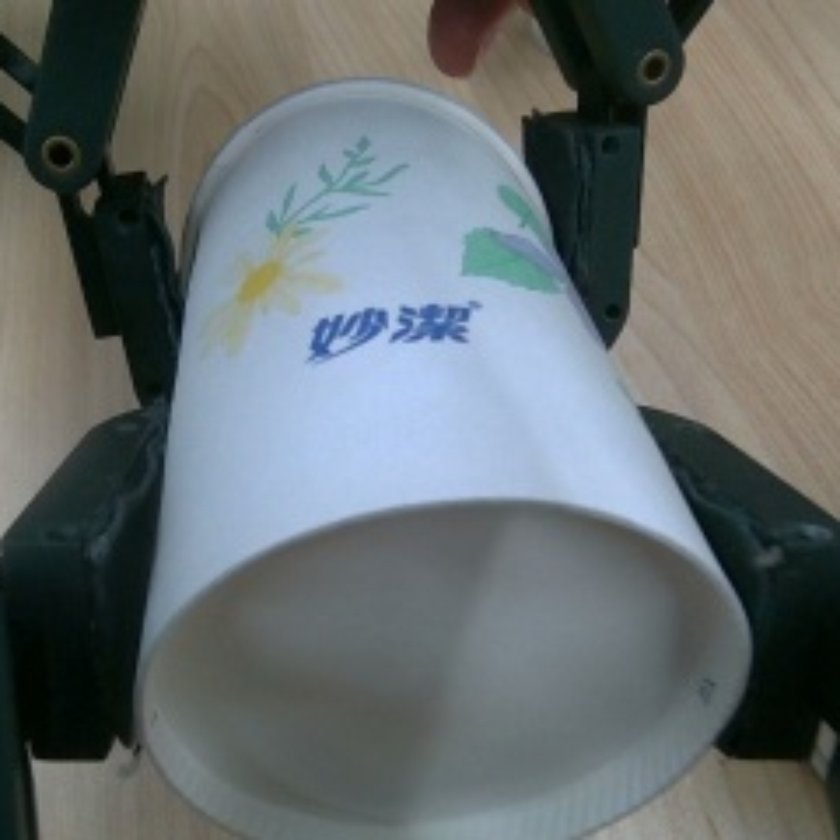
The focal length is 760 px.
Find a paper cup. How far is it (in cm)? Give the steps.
Location: (449, 642)
Edge pixels: (169, 460), (659, 460)
Size in the image = 659 − 169 = 490 px
Physical size ≈ 4.5 cm
Distance = focal length × physical size ÷ size in the image = 760 × 4.5 ÷ 490 = 7.0 cm
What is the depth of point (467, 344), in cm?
6.7
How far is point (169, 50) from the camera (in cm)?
31.6
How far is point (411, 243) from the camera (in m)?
0.078
